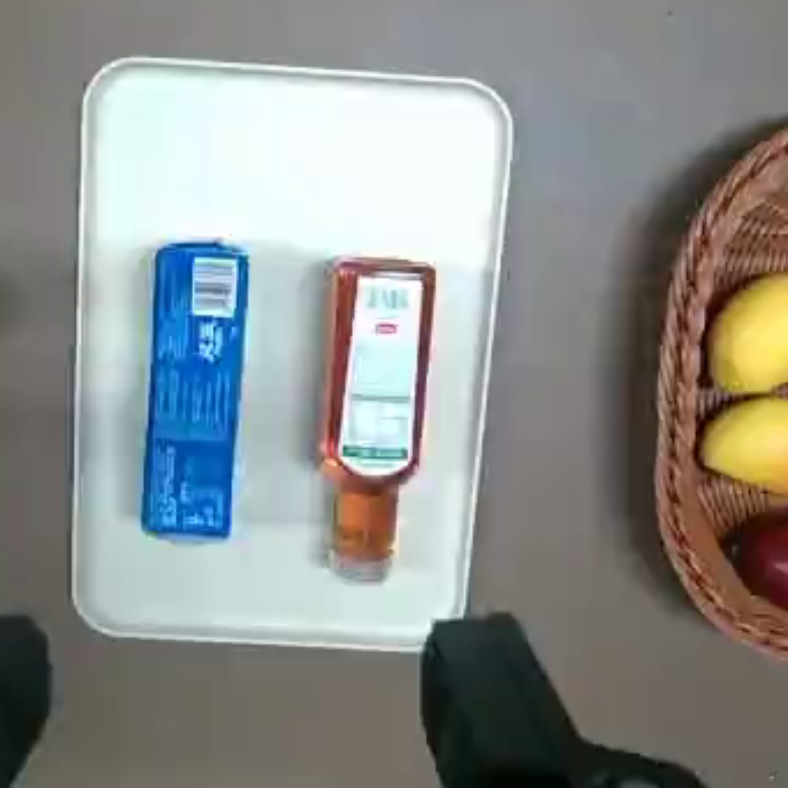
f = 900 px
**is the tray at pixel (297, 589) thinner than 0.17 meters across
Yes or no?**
no

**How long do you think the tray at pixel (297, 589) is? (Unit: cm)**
38.2 centimeters

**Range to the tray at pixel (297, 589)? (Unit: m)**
0.612 meters

